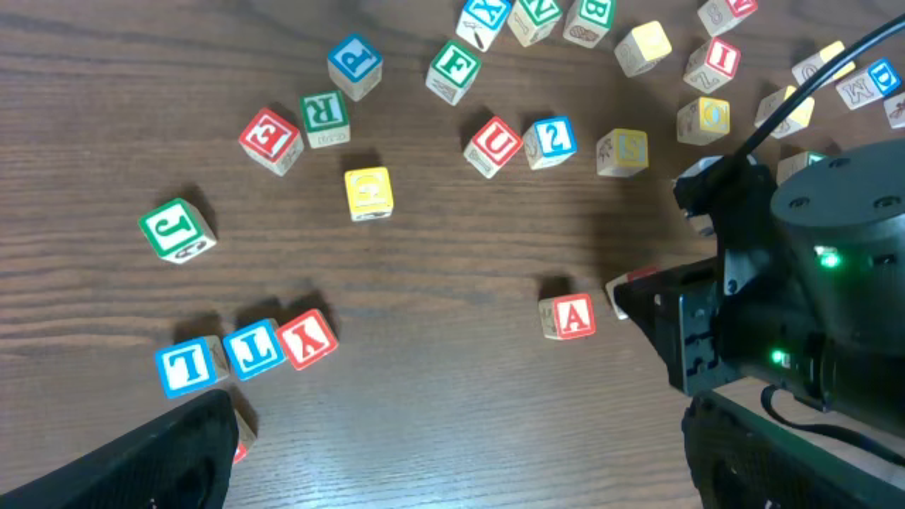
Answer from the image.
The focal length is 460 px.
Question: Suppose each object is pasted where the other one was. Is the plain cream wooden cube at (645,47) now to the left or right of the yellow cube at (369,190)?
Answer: left

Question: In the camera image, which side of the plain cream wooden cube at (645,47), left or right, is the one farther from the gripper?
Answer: right

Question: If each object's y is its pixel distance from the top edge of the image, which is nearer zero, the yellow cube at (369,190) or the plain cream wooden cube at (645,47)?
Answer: the plain cream wooden cube

